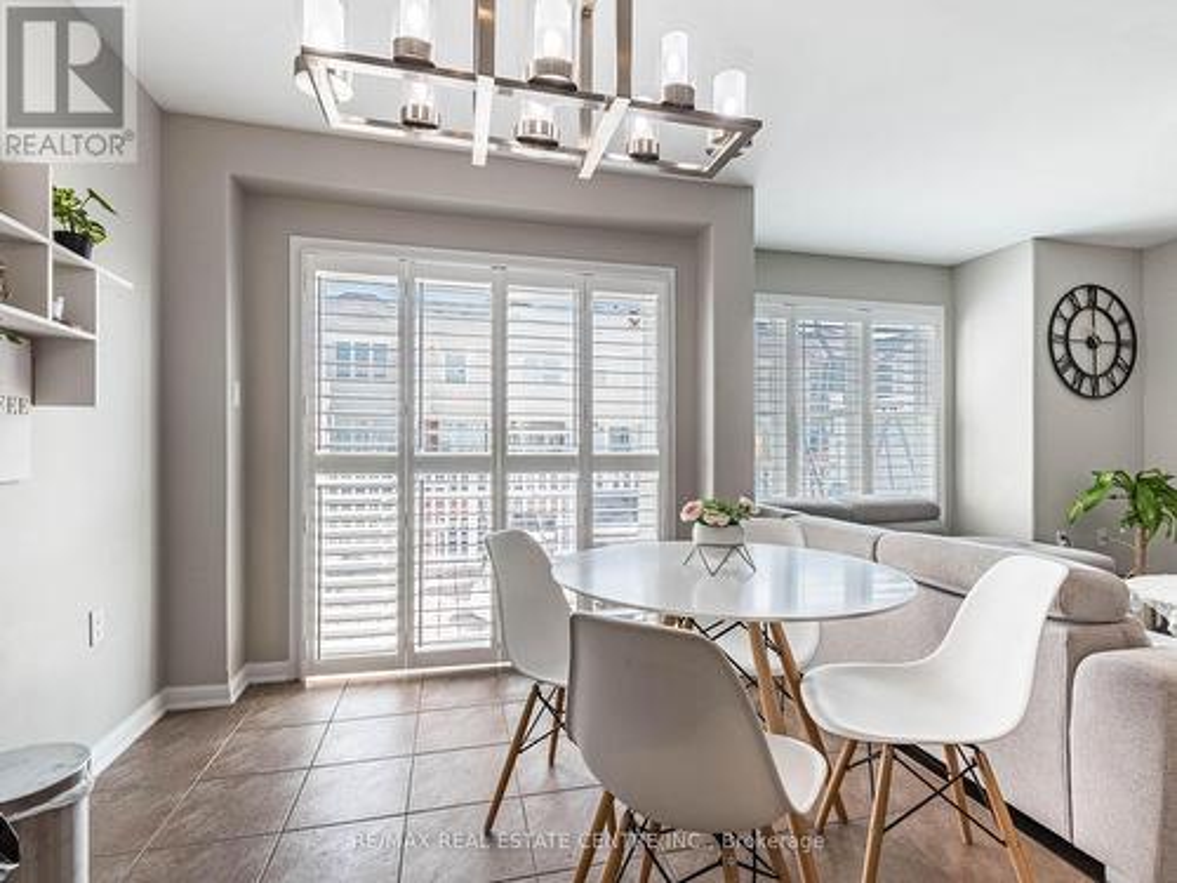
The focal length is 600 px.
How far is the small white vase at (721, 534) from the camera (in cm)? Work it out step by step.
Endpoints: (691, 534), (745, 536)
Real span ≈ 17.0 cm
Apparent span = √((745 - 691)² + (536 - 534)²) = 54 px
Distance from the camera = focal length × real span / apparent span = 600 × 17.0 / 54 = 188.9 cm
